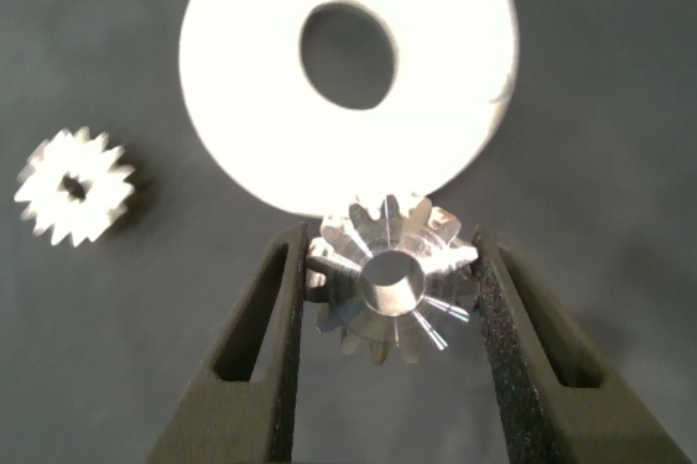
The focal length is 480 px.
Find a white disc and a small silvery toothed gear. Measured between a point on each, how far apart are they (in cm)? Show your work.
White disc: at (311, 152), depth ≈ 20.7 cm
Small silvery toothed gear: at (76, 189), depth ≈ 19.3 cm
Gap in the image plane ≈ 9.7 cm
Depth gap = 20.7 - 19.3 = 1.4 cm
Total distance = sqrt(gap in the image plane^2 + depth gap^2) = sqrt(9.7^2 + 1.4^2) = 9.8 cm
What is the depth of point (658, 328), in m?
0.232
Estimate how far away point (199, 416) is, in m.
0.071
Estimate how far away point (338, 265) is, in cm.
11.0
